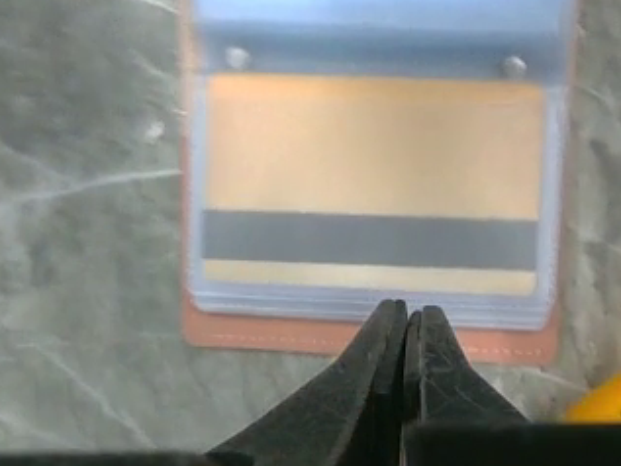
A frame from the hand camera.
depth separation the surface at (x=620, y=300) to the surface at (x=118, y=306)	30 millimetres
the surface at (x=245, y=226) z-depth	202 millimetres
the surface at (x=445, y=30) camera range	189 millimetres
depth at the surface at (x=357, y=200)	196 millimetres
the surface at (x=435, y=257) z distance from camera	193 millimetres
viewer distance to the surface at (x=484, y=349)	204 millimetres
